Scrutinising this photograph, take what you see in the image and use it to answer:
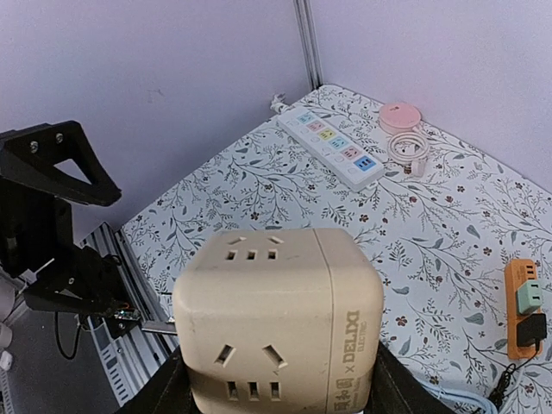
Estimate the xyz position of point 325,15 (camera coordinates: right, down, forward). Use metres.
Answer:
(0.126, -0.495, 0.655)

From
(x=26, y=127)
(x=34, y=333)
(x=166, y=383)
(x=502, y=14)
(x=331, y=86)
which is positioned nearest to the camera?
(x=166, y=383)

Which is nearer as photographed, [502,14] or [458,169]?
[502,14]

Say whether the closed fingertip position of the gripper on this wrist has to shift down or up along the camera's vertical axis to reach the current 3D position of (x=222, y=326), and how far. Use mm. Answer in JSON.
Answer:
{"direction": "up", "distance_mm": 22}

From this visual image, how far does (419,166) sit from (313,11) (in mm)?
501

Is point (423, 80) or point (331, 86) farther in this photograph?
point (331, 86)

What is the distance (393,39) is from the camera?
0.555 meters

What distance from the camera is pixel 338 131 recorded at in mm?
631

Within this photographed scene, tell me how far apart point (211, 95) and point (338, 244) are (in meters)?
0.680

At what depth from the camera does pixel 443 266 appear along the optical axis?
422 millimetres

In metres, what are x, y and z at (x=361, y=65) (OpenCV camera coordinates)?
(0.219, -0.364, 0.685)

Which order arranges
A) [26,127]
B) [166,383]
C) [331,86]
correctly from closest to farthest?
[166,383] → [26,127] → [331,86]

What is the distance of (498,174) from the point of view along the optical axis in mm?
499

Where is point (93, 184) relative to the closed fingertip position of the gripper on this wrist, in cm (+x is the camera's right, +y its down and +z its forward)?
(-10.8, -6.5, 5.5)

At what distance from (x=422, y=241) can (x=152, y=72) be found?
2.074ft

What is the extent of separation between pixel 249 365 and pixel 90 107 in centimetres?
62.7

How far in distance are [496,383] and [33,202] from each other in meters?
0.570

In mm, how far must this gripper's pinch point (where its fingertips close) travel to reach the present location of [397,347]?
356

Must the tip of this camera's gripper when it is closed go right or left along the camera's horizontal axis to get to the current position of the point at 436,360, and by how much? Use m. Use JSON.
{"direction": "right", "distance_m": 0.226}

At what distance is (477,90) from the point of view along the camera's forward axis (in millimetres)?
471

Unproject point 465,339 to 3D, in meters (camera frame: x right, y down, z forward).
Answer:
(0.277, 0.197, 0.342)

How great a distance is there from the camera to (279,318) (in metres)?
0.069

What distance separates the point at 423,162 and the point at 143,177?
0.638 meters

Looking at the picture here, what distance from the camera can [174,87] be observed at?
2.001 ft

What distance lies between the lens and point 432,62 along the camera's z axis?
0.517 metres

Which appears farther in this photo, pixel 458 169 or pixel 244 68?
pixel 244 68

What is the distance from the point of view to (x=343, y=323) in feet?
0.227
